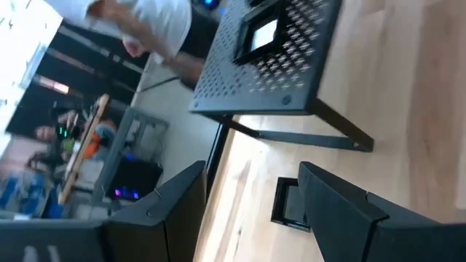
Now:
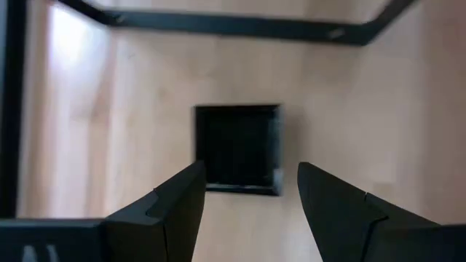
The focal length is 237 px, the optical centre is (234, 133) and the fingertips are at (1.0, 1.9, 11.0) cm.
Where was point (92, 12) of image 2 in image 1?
[249, 131]
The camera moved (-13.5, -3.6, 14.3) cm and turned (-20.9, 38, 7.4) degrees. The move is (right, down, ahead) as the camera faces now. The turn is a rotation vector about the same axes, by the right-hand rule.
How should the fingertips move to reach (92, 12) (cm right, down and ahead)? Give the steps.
In image 1: (249, 131)
Lens distortion: small, but the point shifts too little to triangulate reliably
Depth ≈ 18.7 cm
Right of the camera ≈ -11.4 cm
Down from the camera ≈ -9.7 cm
Offset = (right, down, depth) − fingertips = (-11.4, -9.7, 18.7) − (1.0, 1.9, 11.0) = (-12.4, -11.6, 7.7) cm
Between the fingers? no
